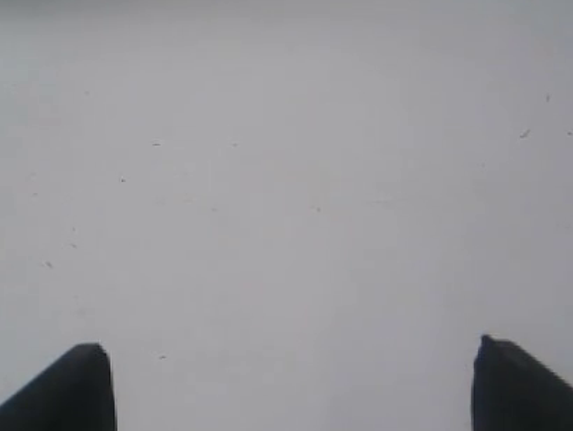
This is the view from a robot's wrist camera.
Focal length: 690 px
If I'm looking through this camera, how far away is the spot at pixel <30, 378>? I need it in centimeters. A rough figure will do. 27 centimeters
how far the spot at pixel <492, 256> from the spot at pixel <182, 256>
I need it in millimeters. 140 millimeters
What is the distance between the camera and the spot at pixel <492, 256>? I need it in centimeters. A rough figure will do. 31 centimeters
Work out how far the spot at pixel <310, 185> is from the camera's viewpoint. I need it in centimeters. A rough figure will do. 34 centimeters
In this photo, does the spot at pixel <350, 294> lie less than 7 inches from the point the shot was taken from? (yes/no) no
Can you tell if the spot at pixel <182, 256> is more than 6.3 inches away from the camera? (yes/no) yes
